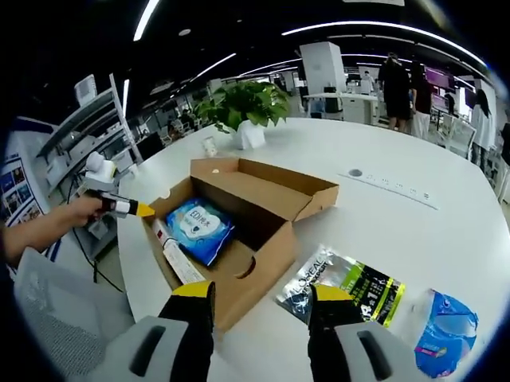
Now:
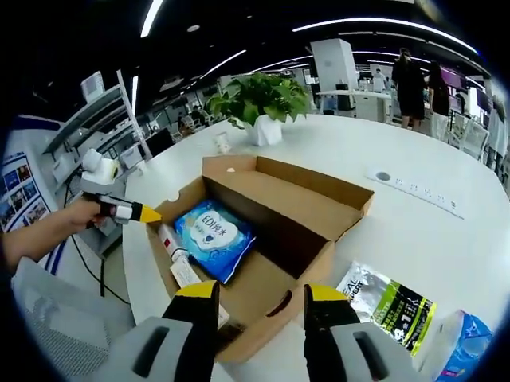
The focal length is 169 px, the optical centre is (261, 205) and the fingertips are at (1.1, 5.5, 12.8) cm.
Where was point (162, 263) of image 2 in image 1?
[156, 248]
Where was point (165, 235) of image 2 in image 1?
[158, 227]
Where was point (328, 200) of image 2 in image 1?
[298, 194]
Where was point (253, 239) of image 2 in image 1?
[233, 227]
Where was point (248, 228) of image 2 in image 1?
[228, 218]
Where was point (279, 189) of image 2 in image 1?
[256, 186]
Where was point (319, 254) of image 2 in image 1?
[278, 230]
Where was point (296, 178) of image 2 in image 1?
[272, 176]
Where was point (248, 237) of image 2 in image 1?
[228, 226]
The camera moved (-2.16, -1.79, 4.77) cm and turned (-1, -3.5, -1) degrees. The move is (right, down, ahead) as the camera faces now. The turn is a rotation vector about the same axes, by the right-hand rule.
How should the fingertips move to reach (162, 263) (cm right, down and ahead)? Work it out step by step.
Same point in image 1: (156, 248)
Lens distortion: too large to triangulate
Depth by eye ≈ 19.9 cm
Right of the camera ≈ -13.9 cm
Down from the camera ≈ 8.3 cm
Offset = (right, down, depth) - fingertips = (-13.9, 8.3, 19.9) - (1.1, 5.5, 12.8) = (-15.0, 2.8, 7.1) cm
Would the fingertips close on that exact spot? no
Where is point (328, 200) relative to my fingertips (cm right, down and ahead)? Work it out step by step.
Same point in image 1: (298, 194)
Lens distortion: too large to triangulate
Depth by eye ≈ 28.5 cm
Right of the camera ≈ 12.0 cm
Down from the camera ≈ -0.8 cm
Offset = (right, down, depth) - fingertips = (12.0, -0.8, 28.5) - (1.1, 5.5, 12.8) = (10.9, -6.3, 15.7) cm
Would the fingertips close on that exact spot? no
